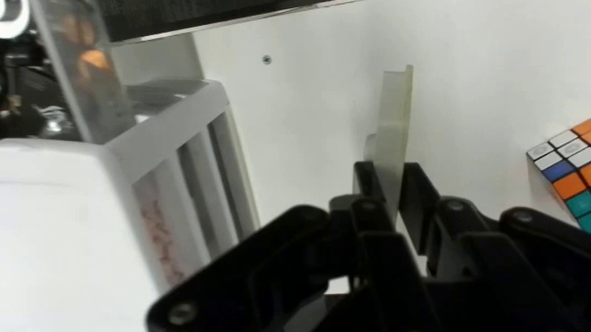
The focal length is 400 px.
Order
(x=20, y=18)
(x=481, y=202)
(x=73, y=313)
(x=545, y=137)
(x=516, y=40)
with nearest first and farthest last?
(x=20, y=18)
(x=73, y=313)
(x=516, y=40)
(x=545, y=137)
(x=481, y=202)

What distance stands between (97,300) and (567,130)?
1.223 ft

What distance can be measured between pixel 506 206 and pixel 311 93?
205mm

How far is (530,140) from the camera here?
1.074 ft

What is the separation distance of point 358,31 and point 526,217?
0.244 metres

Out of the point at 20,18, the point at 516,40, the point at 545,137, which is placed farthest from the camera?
the point at 545,137

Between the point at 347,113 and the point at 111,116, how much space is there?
191 millimetres

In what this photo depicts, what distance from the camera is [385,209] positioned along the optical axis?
0.125 m

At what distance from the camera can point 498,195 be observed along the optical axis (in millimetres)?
353

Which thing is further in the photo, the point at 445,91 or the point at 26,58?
the point at 445,91

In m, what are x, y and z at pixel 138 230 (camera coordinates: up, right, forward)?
(-0.037, -0.090, 0.234)

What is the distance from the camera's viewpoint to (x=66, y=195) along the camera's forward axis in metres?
0.230

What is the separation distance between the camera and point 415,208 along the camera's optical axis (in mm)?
143

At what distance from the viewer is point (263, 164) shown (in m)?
0.390

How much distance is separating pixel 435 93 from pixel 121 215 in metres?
0.254

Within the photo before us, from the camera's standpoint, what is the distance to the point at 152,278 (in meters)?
0.245

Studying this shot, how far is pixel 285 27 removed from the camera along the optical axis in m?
0.333

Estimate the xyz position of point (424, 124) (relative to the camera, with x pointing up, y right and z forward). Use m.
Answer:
(0.036, 0.112, 0.342)

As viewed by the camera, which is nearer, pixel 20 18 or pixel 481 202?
pixel 20 18

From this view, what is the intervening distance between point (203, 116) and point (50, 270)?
0.148 metres

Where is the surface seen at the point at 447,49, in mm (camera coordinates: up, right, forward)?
(94, 122, 314)

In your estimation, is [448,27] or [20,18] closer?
[20,18]

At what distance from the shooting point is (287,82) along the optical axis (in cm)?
35.1
